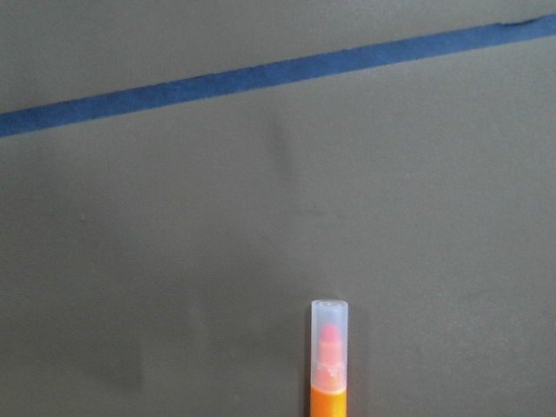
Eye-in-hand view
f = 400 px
depth to pixel (x=287, y=29) ... 18.0 centimeters
spatial distance pixel (x=467, y=293) to pixel (x=465, y=266) ... 1.2 centimeters
camera range to pixel (x=465, y=266) ... 18.5 centimeters
Euclidean distance pixel (x=29, y=56) to pixel (x=331, y=202) ... 14.6 centimeters
depth reading for pixel (x=29, y=56) ... 17.5 centimeters
range pixel (x=145, y=20) to pixel (x=328, y=148) ... 9.8 centimeters
lens-to-pixel (x=467, y=293) distance ... 18.5 centimeters
